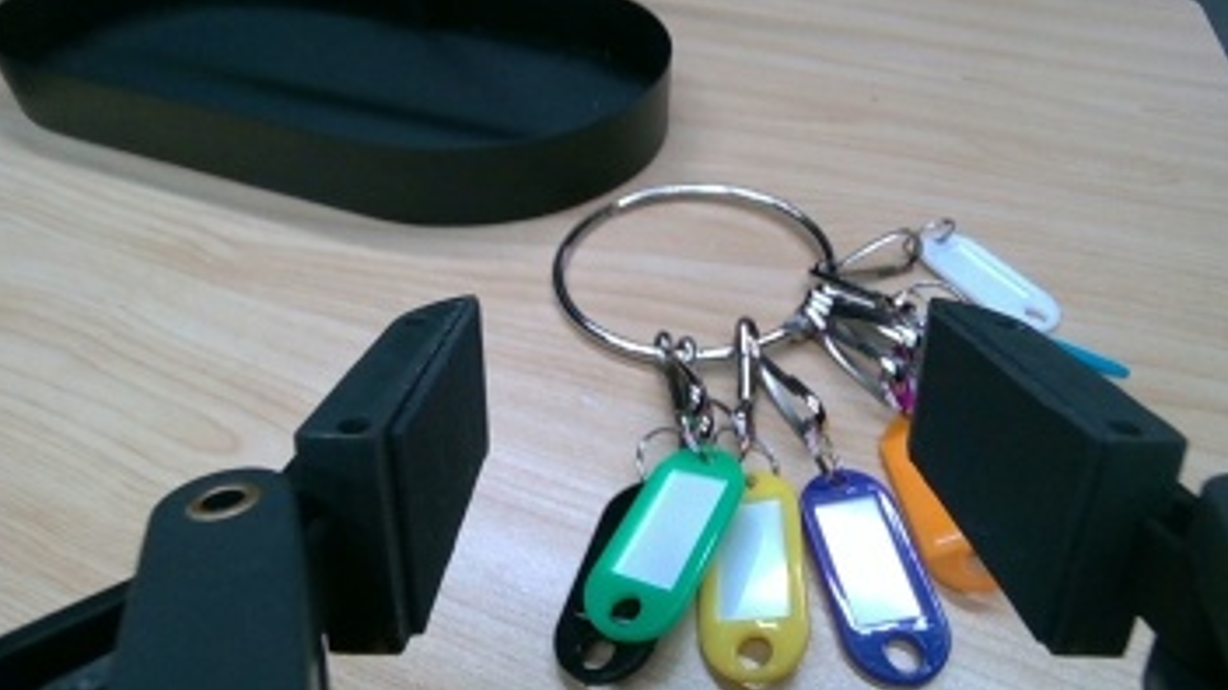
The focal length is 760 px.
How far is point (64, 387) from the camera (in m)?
0.197
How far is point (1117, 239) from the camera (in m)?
0.255
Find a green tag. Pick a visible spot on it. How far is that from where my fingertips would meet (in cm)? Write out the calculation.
Where the fingertips would meet: at (698, 384), depth ≈ 11.2 cm
Green tag: at (648, 572), depth ≈ 14.9 cm
Forward = object depth − fingertip depth = 14.9 − 11.2 = 3.7 cm
Right of the fingertips ≈ -0.7 cm
Down from the fingertips ≈ 4.0 cm
Straight-line distance = √(forward² + right² + down²) = √(3.7² + (-0.7)² + 4.0²) = 5.5 cm
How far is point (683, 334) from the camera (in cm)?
21.6
